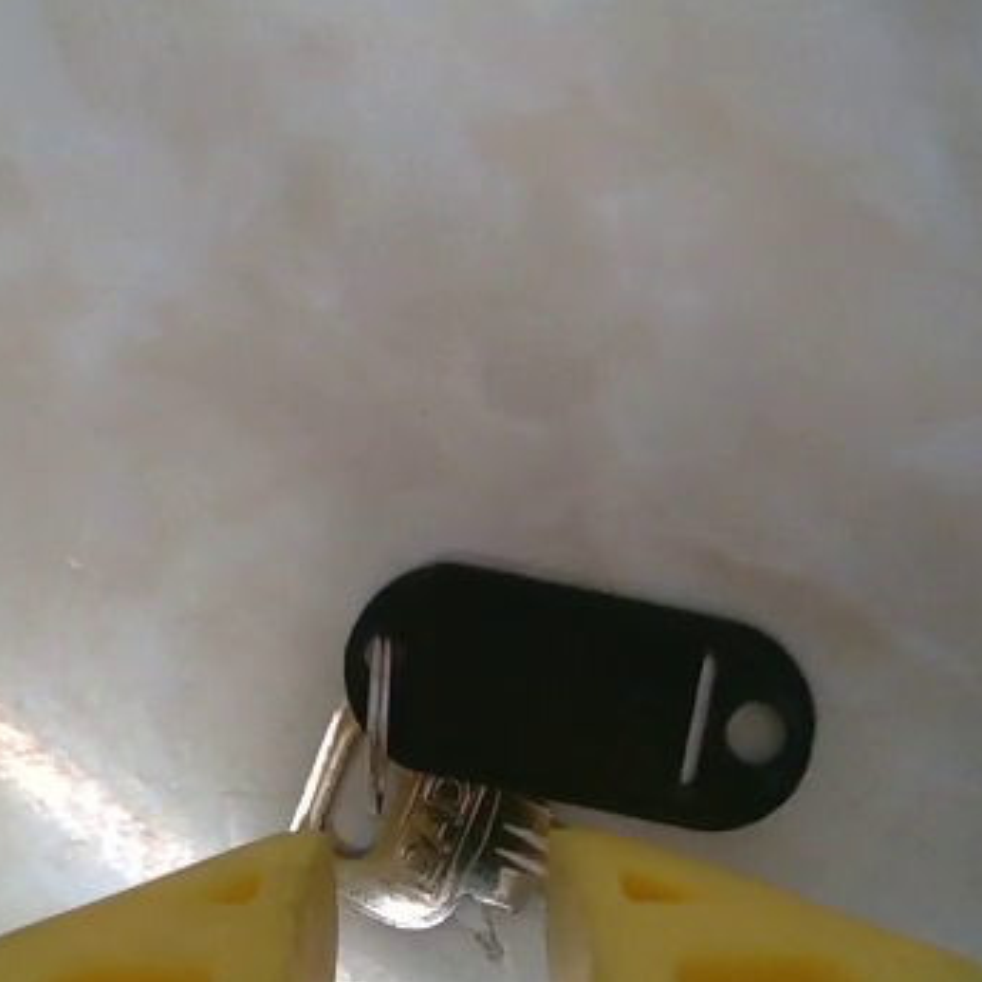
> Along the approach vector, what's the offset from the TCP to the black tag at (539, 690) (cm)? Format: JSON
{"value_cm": 2.6}
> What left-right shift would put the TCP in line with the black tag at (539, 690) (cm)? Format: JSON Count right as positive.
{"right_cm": 1.0}
